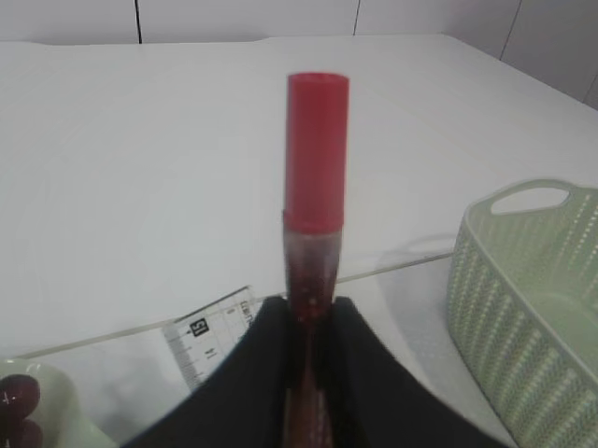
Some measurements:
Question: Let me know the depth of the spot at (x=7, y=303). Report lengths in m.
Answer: 0.312 m

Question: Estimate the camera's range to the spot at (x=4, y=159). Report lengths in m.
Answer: 0.448 m

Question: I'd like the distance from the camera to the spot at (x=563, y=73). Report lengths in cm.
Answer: 118.4 cm

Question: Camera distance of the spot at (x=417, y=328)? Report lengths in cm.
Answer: 33.2 cm

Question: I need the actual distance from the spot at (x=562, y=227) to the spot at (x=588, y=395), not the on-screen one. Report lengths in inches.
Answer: 6.8 in

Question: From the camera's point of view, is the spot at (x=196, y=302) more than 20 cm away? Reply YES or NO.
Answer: YES

